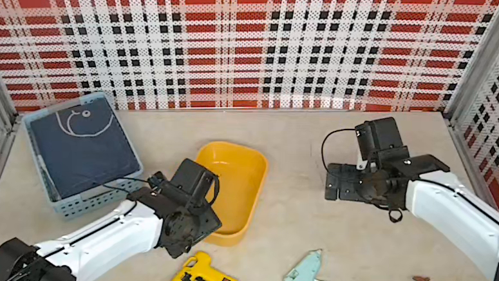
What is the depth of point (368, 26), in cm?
109.5
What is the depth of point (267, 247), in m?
0.99
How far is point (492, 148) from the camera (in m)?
1.13
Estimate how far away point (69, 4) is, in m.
1.03
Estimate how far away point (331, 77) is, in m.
1.22
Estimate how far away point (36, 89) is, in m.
1.23
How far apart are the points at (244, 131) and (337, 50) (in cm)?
30.2
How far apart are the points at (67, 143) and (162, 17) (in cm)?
36.4
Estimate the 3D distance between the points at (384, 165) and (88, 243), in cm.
42.6
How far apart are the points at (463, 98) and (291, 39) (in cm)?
47.8
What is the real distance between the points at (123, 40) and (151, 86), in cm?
15.9
